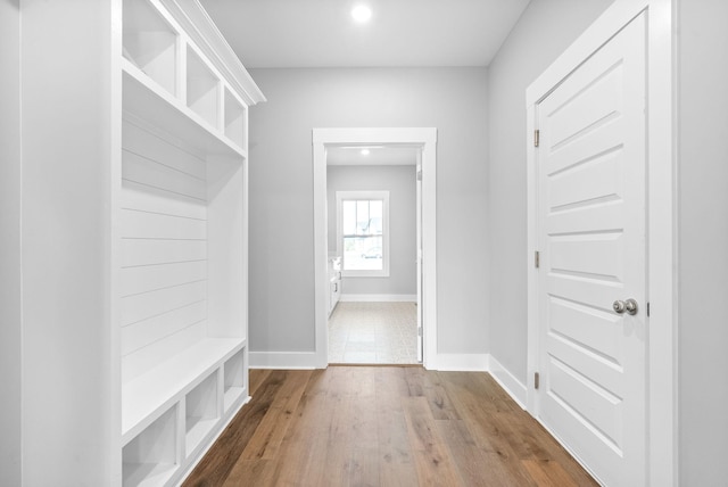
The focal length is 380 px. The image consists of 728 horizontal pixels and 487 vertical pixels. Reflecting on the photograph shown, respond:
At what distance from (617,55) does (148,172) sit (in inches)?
87.2

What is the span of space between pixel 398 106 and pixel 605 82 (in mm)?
1863

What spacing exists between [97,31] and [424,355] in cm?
300

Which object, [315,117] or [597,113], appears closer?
[597,113]

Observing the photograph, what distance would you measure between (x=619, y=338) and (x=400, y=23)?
7.80 feet

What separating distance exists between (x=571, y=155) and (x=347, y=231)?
562 cm

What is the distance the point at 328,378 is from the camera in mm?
3043

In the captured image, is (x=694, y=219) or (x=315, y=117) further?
(x=315, y=117)

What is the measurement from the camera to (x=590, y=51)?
5.74 ft

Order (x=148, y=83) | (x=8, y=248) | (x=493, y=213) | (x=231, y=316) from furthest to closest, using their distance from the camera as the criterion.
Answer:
(x=493, y=213) → (x=231, y=316) → (x=148, y=83) → (x=8, y=248)

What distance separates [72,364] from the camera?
1249 mm

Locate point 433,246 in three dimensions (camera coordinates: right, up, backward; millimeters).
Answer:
(603, -24, -3271)

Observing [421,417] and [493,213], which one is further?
[493,213]

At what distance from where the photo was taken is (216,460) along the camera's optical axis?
189 centimetres

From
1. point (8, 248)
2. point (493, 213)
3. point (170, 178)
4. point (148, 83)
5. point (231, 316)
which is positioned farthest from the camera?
point (493, 213)

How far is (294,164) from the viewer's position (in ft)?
10.8

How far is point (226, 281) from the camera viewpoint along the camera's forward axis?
2.54m

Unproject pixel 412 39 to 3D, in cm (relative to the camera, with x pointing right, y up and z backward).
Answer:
(37, 155, -288)

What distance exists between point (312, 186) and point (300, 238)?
0.46 meters

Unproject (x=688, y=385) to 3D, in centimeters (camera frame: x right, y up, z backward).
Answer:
(108, -47, -126)

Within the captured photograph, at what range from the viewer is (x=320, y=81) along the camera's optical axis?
3297 mm

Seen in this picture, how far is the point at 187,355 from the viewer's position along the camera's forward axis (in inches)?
85.1

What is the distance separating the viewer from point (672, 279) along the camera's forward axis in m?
1.30
